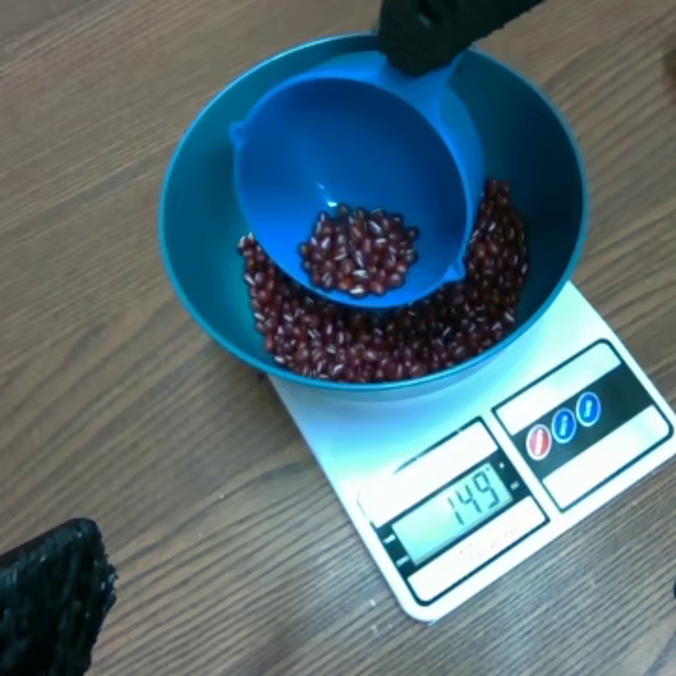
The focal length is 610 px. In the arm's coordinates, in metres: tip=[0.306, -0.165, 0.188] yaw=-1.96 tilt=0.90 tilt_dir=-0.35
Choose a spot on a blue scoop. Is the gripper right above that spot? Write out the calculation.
Blue scoop: at (357, 138)
Going straight down, the gripper lands at: (421, 601)
Offset right in the picture ≈ -0.019 m
Offset up in the picture ≈ 0.137 m
Picture right, in the arm's axes = (cos(yaw), sin(yaw)) = (cos(-1.96), sin(-1.96)) = (-0.379, -0.925)
Picture up, in the arm's axes = (-sin(yaw), cos(yaw)) = (0.925, -0.379)
Move = offset right × picture right + offset up × picture up = -0.019 × (-0.379, -0.925) + 0.137 × (0.925, -0.379) = (0.134, -0.034) m
Goal = tip + move = (0.306, -0.165) + (0.134, -0.034) = (0.440, -0.199) m
Distance to move = √(0.134² + (-0.034)²) = 0.138 m
Lined up (within 0.02 m)? 0.138 ≥ 0.02, so no
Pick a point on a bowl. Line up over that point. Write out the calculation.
Bowl: at (532, 153)
Going straight down, the gripper lands at: (421, 601)
Offset right in the picture ≈ 0.050 m
Offset up in the picture ≈ 0.181 m
Picture right, in the arm's axes = (cos(yaw), sin(yaw)) = (cos(-1.96), sin(-1.96)) = (-0.379, -0.925)
Picture up, in the arm's axes = (-sin(yaw), cos(yaw)) = (0.925, -0.379)
Move = offset right × picture right + offset up × picture up = 0.050 × (-0.379, -0.925) + 0.181 × (0.925, -0.379) = (0.148, -0.115) m
Goal = tip + move = (0.306, -0.165) + (0.148, -0.115) = (0.454, -0.280) m
Distance to move = √(0.148² + (-0.115)²) = 0.187 m
Already lined up (within 0.02 m)? 0.187 ≥ 0.02, so no
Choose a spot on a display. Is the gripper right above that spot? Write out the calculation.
Display: at (474, 498)
Going straight down, the gripper lands at: (421, 601)
Offset right in the picture ≈ 0.023 m
Offset up in the picture ≈ 0.043 m
Picture right, in the arm's axes = (cos(yaw), sin(yaw)) = (cos(-1.96), sin(-1.96)) = (-0.379, -0.925)
Picture up, in the arm's axes = (-sin(yaw), cos(yaw)) = (0.925, -0.379)
Move = offset right × picture right + offset up × picture up = 0.023 × (-0.379, -0.925) + 0.043 × (0.925, -0.379) = (0.031, -0.038) m
Goal = tip + move = (0.306, -0.165) + (0.031, -0.038) = (0.337, -0.203) m
Distance to move = √(0.031² + (-0.038)²) = 0.049 m
Lined up (within 0.02 m)? 0.049 ≥ 0.02, so no
